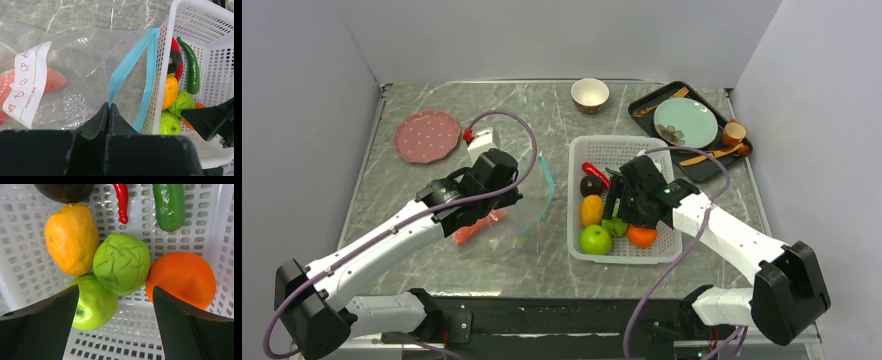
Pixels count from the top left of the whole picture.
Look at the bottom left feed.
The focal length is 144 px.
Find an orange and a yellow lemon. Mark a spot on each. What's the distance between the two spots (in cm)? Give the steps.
Orange: pixel (181, 277), depth ~ 14.3 cm
Yellow lemon: pixel (71, 239), depth ~ 15.2 cm
Gap in the image plane ~ 12.0 cm
Depth gap = 15.2 - 14.3 = 0.9 cm
Total distance = sqrt(gap in the image plane**2 + depth gap**2) = sqrt(12.0**2 + 0.9**2) = 12.0 cm
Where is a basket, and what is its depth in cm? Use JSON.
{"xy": [139, 334], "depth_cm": 20.8}
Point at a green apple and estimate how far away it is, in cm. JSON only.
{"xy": [97, 303], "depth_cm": 17.3}
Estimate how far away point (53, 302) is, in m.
0.098
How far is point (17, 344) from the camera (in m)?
0.064
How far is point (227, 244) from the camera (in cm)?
15.3
